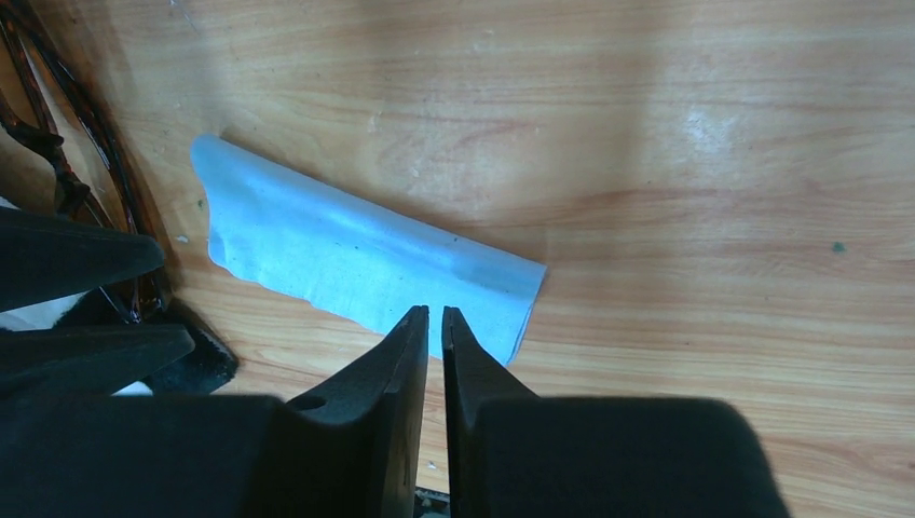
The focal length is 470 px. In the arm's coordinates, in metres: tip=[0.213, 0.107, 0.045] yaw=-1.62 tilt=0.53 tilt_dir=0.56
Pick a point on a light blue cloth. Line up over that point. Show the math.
Light blue cloth: at (331, 250)
Going straight down, the gripper lands at: (462, 277)
Offset right in the image ≈ -0.056 m
Offset up in the image ≈ 0.003 m
Image right, in the arm's axes = (cos(yaw), sin(yaw)) = (cos(-1.62), sin(-1.62)) = (-0.049, -0.999)
Image up, in the arm's axes = (-sin(yaw), cos(yaw)) = (0.999, -0.049)
Move = offset right × image right + offset up × image up = -0.056 × (-0.049, -0.999) + 0.003 × (0.999, -0.049) = (0.006, 0.056) m
Target = tip + move = (0.213, 0.107) + (0.006, 0.056) = (0.219, 0.163) m
Length of the move = √(0.006² + 0.056²) = 0.056 m
Lined up already (within 0.02 m)? 0.056 ≥ 0.02, so no
